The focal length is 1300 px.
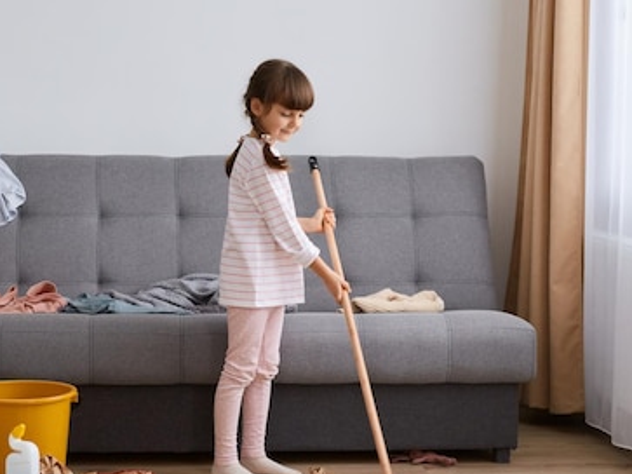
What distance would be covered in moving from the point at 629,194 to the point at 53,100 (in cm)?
202

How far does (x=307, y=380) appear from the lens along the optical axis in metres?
3.81

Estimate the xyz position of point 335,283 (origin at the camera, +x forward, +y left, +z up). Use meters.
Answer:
(3.61, -0.05, -0.13)

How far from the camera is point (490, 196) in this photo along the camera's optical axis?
192 inches

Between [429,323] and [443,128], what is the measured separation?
3.74 ft

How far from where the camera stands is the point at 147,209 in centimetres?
438

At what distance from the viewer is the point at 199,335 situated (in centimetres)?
377

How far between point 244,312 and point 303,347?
255 millimetres

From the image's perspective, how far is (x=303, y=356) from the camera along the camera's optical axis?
3788mm

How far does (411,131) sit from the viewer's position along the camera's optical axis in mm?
4795

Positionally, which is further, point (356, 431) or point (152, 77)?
point (152, 77)

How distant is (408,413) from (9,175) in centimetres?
157

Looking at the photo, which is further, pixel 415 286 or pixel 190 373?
pixel 415 286

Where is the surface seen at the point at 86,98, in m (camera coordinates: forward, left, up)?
(4.63, 0.83, 0.50)

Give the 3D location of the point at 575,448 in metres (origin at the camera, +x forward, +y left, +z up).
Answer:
(4.17, -0.82, -0.67)

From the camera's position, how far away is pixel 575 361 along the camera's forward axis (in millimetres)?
4372

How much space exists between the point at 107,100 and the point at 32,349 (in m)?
1.24

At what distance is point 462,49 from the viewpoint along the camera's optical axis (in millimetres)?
4817

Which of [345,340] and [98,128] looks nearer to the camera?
[345,340]

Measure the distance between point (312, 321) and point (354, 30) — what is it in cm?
135

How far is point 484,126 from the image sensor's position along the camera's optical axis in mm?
4843
